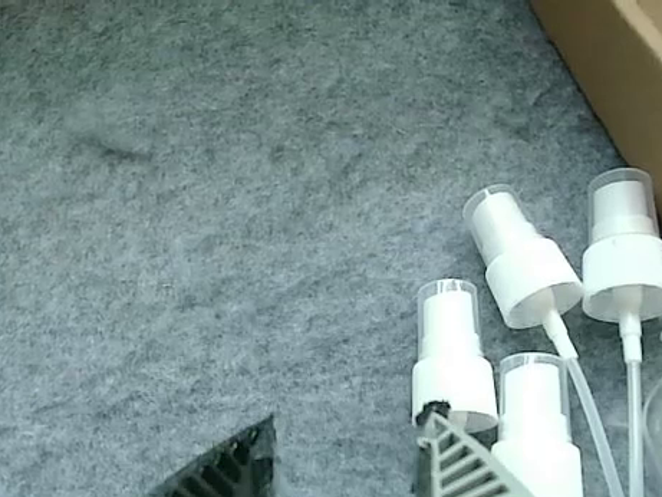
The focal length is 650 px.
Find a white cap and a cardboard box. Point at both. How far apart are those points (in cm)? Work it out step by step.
White cap: at (533, 446), depth: about 17.1 cm
Cardboard box: at (661, 68), depth: about 17.3 cm
Offset in the image plane: about 10.6 cm
Depth offset = 17.3 - 17.1 = 0.2 cm
Total distance = sqrt(offset in the image plane^2 + depth offset^2) = sqrt(10.6^2 + 0.2^2) = 10.6 cm
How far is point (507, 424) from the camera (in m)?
0.176
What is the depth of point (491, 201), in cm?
20.1
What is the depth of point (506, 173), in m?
0.218
